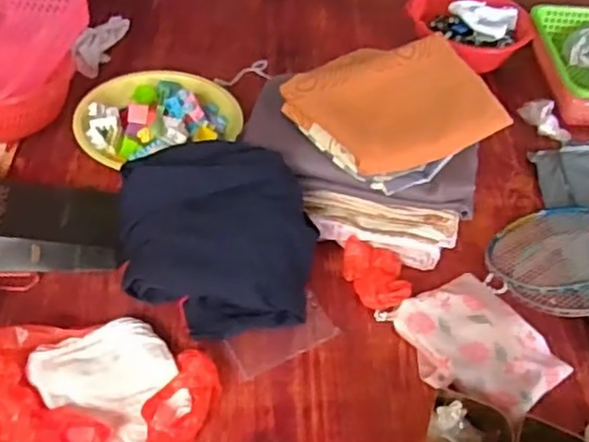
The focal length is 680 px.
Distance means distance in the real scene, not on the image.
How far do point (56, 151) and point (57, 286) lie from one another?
0.891ft

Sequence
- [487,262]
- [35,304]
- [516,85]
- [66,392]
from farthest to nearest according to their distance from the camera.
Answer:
[516,85] → [487,262] → [35,304] → [66,392]

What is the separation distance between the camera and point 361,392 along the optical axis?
83.4cm

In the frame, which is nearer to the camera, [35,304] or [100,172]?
[35,304]

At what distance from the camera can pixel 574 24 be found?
4.425 ft

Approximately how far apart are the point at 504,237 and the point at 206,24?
0.746 metres

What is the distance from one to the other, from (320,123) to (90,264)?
1.222 ft

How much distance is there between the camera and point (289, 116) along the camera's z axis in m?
0.967

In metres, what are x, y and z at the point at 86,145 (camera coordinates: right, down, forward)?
(-0.314, -0.114, 1.039)

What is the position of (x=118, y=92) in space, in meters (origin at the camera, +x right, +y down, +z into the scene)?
(-0.291, -0.213, 1.139)

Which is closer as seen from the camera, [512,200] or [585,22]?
[512,200]

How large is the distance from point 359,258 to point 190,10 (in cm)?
73.2

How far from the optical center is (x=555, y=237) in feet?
3.324

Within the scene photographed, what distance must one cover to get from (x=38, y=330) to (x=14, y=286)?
0.129m

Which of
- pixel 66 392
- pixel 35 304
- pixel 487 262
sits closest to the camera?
pixel 66 392

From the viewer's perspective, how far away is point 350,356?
86.9 cm

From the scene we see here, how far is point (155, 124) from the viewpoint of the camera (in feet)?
3.478

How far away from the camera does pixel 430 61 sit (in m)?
0.971

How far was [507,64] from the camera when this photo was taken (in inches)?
53.22

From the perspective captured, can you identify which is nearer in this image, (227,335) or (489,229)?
(227,335)

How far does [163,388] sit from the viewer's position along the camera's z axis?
79.0cm

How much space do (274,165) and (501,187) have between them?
0.418 meters

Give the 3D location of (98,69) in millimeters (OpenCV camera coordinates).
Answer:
(-353, -272, 1247)
